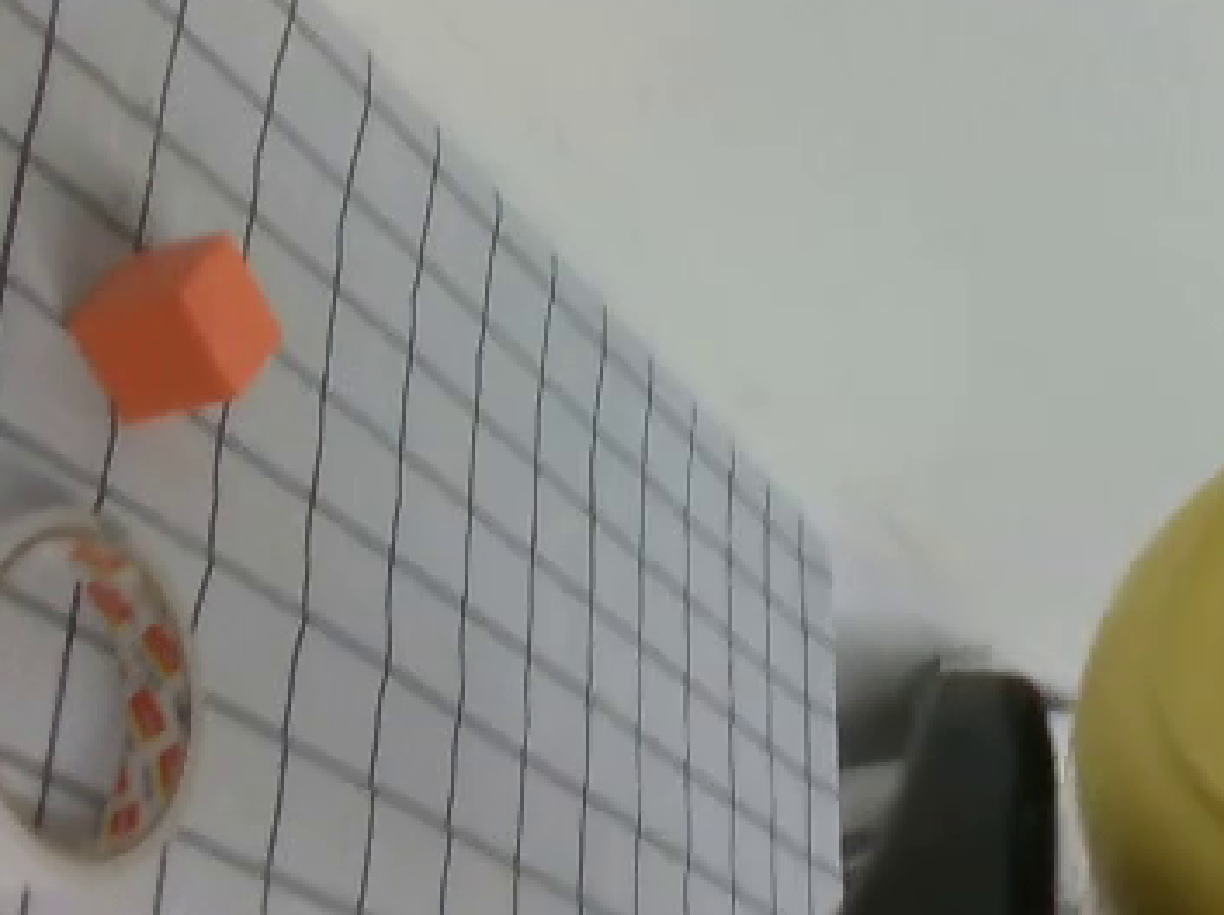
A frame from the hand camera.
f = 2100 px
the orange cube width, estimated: 4.7 cm.
